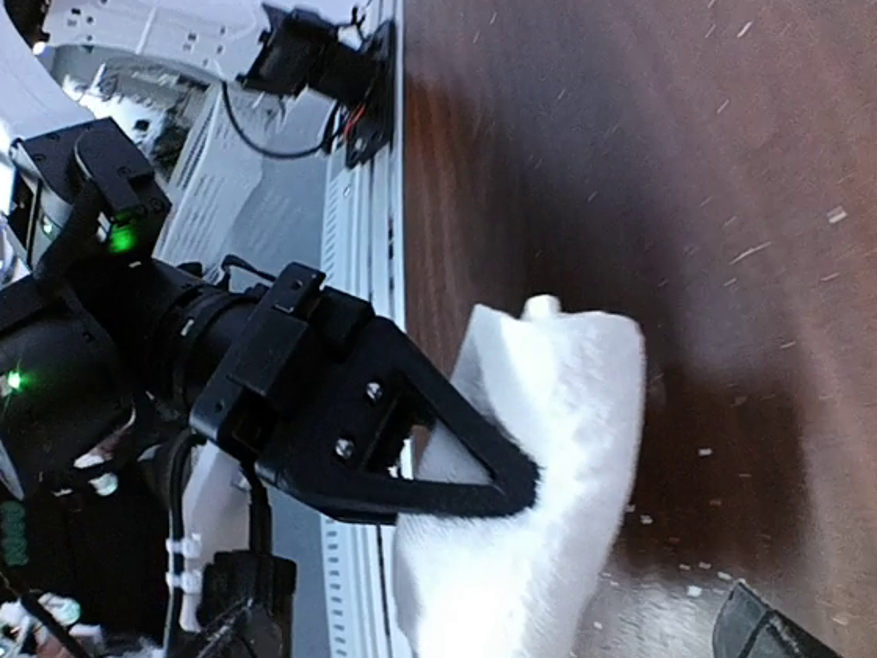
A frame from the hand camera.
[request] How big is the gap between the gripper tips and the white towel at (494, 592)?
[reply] About 2 inches straight-line.
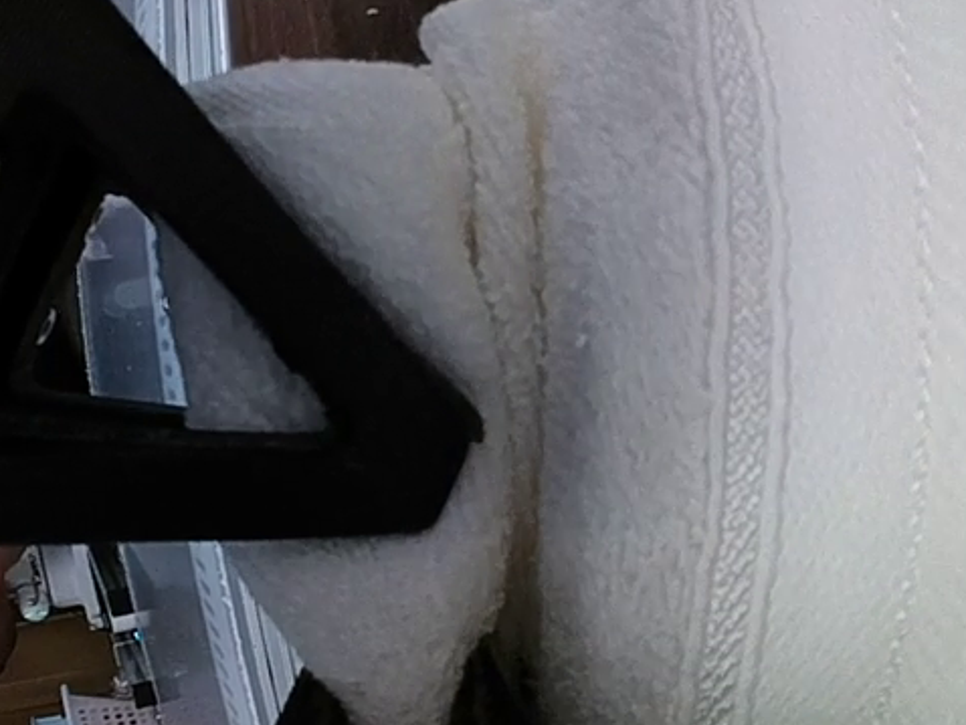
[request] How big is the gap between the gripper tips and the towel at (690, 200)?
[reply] About 3 inches straight-line.
